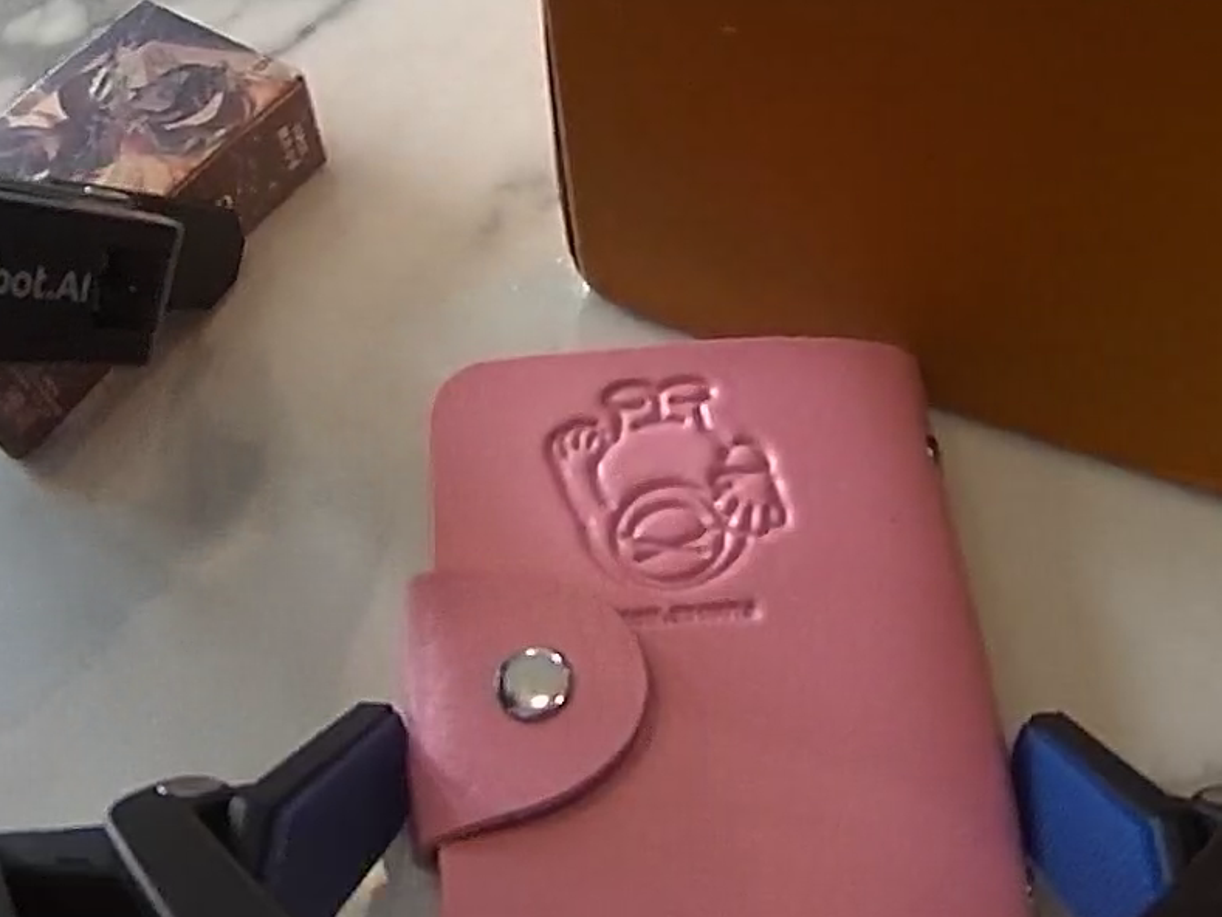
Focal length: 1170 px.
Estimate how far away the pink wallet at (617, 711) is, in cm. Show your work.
Physical span ≈ 6.5 cm
Endpoints: (411, 731), (989, 676)
Span in pixels = √((989 − 411)² + (731 − 676)²) = 581 px
Depth = focal length × physical span ÷ span in pixels = 1170 × 6.5 ÷ 581 = 13.1 cm
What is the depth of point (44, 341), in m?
0.14
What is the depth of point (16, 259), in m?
0.14
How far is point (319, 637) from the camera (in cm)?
16.8
